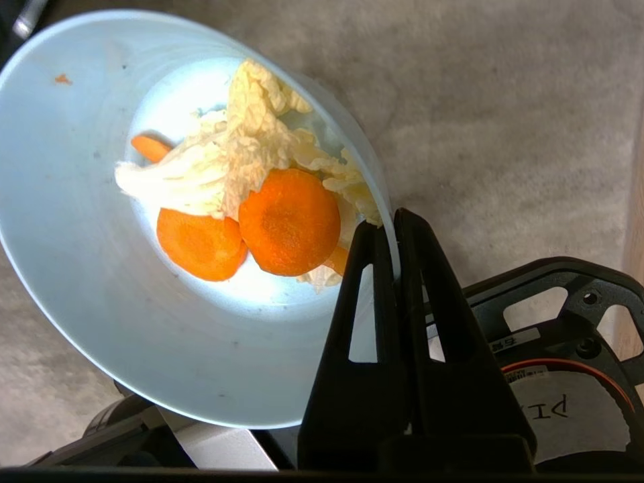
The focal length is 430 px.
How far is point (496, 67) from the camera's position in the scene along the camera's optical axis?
0.619 metres

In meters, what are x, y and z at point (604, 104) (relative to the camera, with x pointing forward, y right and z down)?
(0.616, 0.428, -0.208)

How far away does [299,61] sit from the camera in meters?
0.681

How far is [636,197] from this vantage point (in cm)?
66.7

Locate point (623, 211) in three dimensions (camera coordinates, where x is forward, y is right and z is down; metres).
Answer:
(0.677, 0.505, -0.050)

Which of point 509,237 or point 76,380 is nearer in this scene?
point 509,237

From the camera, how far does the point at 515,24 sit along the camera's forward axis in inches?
23.37

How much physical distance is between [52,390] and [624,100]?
1.268 metres

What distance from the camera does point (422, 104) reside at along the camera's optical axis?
0.660 meters

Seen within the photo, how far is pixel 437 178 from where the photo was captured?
701mm

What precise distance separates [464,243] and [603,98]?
0.308m

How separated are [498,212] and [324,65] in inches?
14.73

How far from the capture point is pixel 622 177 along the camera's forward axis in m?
0.655

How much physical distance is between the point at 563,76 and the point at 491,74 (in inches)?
4.20

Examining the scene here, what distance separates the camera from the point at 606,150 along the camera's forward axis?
64.2 cm

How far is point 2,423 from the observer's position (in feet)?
3.575

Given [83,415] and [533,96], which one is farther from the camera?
[83,415]

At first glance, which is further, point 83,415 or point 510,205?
point 83,415

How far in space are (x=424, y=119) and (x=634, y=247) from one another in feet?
1.415

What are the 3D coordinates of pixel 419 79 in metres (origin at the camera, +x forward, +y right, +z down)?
(0.645, 0.149, -0.246)

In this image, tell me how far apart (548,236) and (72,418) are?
1116mm
